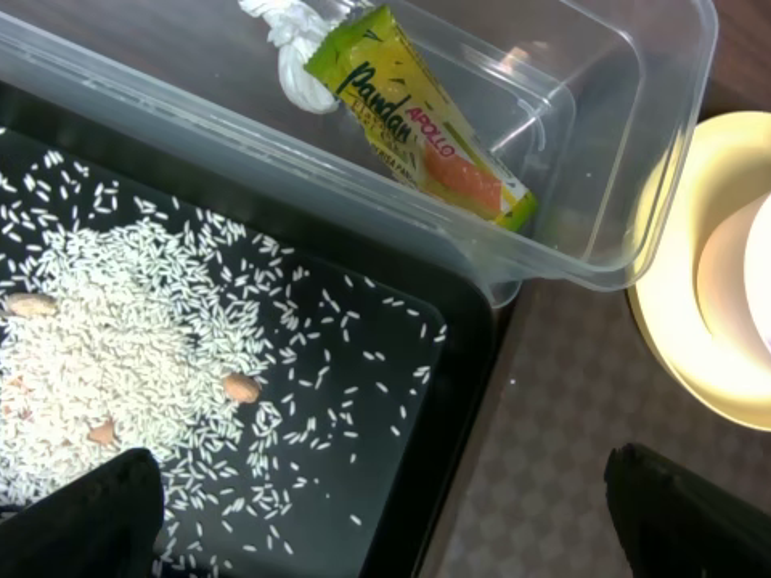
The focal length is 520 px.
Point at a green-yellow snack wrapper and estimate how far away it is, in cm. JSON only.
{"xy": [368, 66], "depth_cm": 23.2}
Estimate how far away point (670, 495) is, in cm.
7.7
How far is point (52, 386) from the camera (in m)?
0.237
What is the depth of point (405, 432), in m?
0.267
